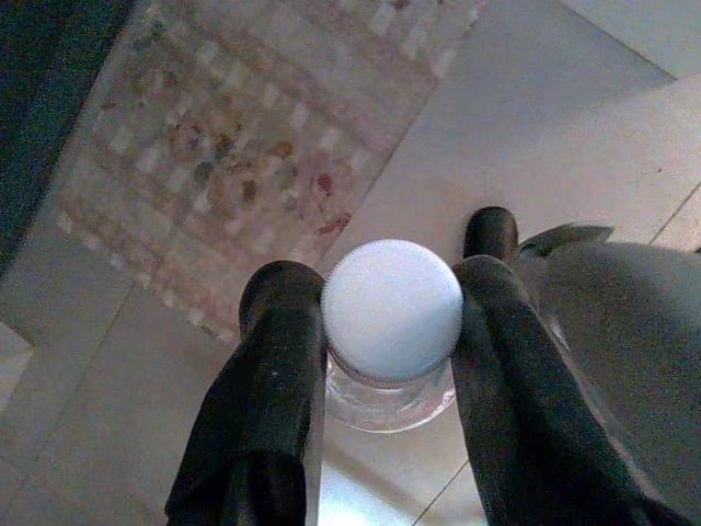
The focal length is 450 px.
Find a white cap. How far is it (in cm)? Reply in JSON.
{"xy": [390, 309], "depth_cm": 8.3}
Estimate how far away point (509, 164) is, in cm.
59.5
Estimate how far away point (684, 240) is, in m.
0.583
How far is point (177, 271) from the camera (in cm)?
68.7
